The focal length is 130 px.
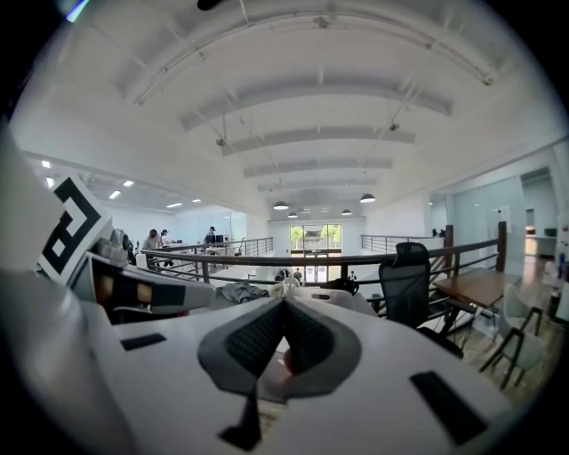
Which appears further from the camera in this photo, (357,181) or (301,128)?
(357,181)

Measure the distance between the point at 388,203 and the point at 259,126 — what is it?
5045mm

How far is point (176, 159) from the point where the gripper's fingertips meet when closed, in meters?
3.246

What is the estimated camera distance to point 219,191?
338.3 centimetres

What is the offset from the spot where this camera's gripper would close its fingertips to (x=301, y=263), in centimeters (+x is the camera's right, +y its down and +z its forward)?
(13.7, 23.4, 97.0)

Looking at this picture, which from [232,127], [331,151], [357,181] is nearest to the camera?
[232,127]

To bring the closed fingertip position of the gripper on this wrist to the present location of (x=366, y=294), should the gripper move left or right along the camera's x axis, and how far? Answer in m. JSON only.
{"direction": "right", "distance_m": 1.717}

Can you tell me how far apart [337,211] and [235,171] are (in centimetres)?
521.0

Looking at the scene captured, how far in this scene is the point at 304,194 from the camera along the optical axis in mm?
6050

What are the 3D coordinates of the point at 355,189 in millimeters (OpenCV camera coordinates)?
(3058, -1726, 5413)

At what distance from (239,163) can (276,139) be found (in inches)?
59.34

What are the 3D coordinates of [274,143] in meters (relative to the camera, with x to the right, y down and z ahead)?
(-0.300, -2.183, 3.080)

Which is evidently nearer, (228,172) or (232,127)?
(232,127)

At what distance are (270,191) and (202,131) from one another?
3.520 metres

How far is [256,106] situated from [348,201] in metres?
5.963

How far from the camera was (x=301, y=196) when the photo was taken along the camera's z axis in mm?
6265

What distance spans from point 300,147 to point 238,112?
184.9cm

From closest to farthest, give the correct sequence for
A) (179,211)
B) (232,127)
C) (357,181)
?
1. (232,127)
2. (357,181)
3. (179,211)

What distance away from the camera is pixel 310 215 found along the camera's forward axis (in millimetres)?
7120

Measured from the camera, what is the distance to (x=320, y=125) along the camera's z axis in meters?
2.657

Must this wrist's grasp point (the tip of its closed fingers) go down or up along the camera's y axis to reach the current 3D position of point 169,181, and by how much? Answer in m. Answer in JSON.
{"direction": "up", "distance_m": 0.939}

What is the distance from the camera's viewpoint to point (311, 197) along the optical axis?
6.325 metres

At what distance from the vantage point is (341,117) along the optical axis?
2.327m

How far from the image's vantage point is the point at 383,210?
15.702 ft

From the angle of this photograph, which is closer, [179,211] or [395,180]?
[395,180]

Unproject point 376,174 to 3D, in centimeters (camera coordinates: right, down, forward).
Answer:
(340.0, -203.6, 427.0)

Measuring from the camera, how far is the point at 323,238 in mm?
7011
